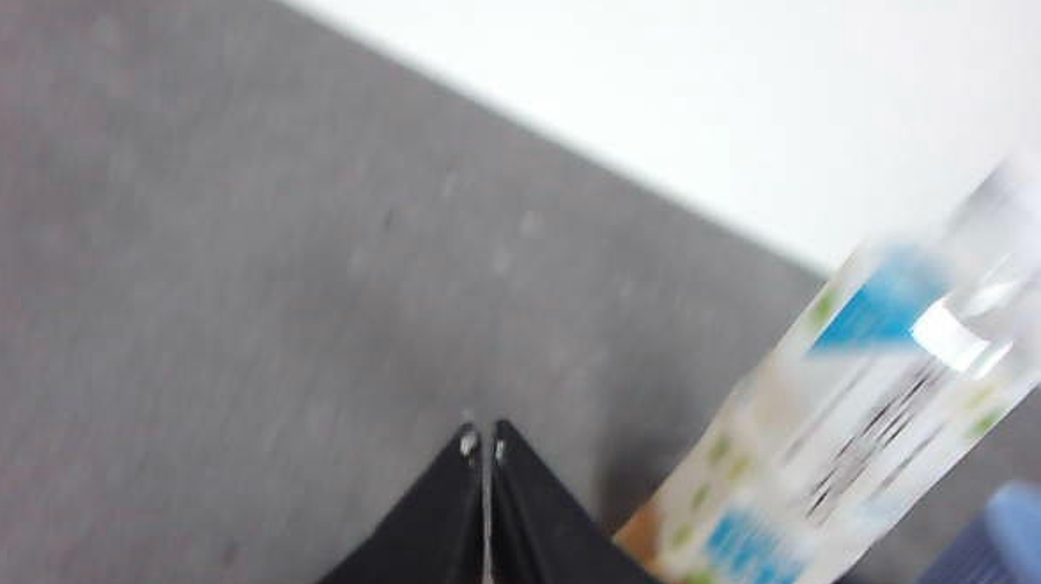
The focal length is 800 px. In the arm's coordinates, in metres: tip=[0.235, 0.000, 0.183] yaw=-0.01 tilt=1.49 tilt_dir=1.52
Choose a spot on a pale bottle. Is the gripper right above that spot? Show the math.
Pale bottle: pixel (847, 448)
Where the gripper would land: below the picture
Gap right in the picture ≈ 0.129 m
Gap up in the picture ≈ 0.094 m
Picture right, in the arm's axes = (cos(yaw), sin(yaw)) = (cos(-0.01), sin(-0.01)) = (1.000, -0.010)
Picture up, in the arm's axes = (-sin(yaw), cos(yaw)) = (0.010, 1.000)
Move = gap right · picture right + gap up · picture up = 0.129 · (1.000, -0.010) + 0.094 · (0.010, 1.000) = (0.130, 0.093) m
Target = tip + move = (0.235, 0.000) + (0.130, 0.093) = (0.365, 0.093) m
Distance to move = √(0.130² + 0.093²) = 0.160 m
Lined up (within 0.02 m)? 0.160 ≥ 0.02, so no
